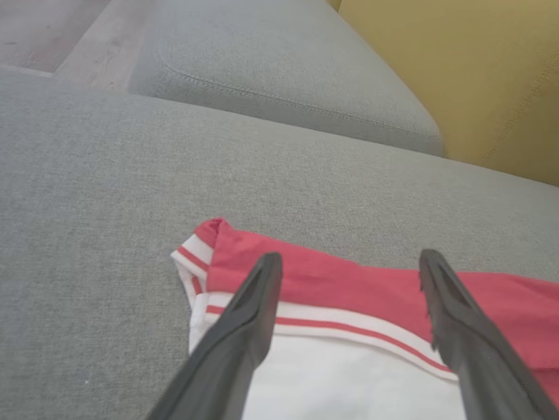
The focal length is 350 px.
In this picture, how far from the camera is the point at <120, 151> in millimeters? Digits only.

283

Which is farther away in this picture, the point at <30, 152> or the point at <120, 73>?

point at <120, 73>

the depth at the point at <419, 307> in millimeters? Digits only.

203

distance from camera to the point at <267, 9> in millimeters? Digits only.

800

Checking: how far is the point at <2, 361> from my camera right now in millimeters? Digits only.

158

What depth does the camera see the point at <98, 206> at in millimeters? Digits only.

233

